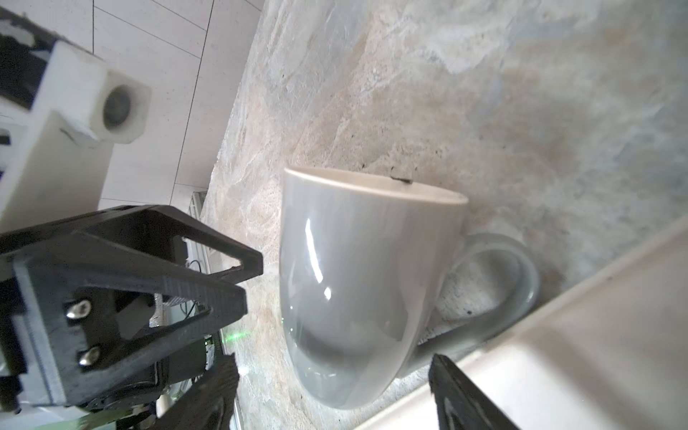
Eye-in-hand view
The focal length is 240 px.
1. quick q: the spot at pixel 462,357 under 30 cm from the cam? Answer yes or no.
Yes
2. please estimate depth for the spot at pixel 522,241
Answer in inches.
About 4 in
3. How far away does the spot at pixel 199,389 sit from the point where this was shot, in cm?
About 7 cm
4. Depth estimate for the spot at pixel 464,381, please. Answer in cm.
About 7 cm
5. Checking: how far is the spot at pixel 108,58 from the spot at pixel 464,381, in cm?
About 52 cm
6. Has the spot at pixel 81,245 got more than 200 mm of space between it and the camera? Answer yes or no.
No
